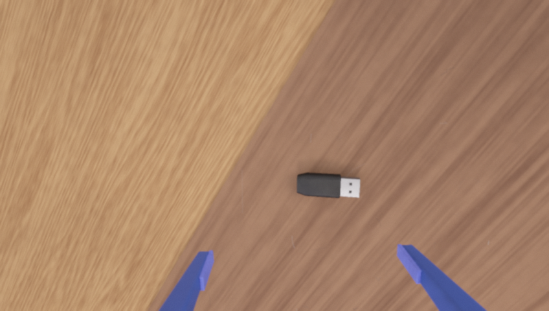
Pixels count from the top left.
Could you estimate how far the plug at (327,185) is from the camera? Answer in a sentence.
The plug at (327,185) lies at roughly 199 mm from the camera.
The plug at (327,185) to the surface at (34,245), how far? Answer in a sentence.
Measured point to point, the plug at (327,185) and the surface at (34,245) are 266 mm apart.
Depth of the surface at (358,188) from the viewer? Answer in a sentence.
The surface at (358,188) is at a depth of 198 mm.
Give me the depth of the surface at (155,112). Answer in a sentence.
Measured from the camera, the surface at (155,112) is 225 mm away.
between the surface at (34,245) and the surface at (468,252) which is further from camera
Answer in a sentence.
Of the surface at (34,245) and the surface at (468,252), the one with the larger depth is the surface at (34,245).
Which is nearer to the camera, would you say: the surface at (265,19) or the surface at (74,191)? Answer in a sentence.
Of the surface at (74,191) and the surface at (265,19), the one nearer the lens is the surface at (265,19).
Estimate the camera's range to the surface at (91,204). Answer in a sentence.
The camera sees the surface at (91,204) at a depth of 256 mm.
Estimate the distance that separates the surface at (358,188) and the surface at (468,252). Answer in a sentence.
The distance from the surface at (358,188) to the surface at (468,252) is 82 mm.
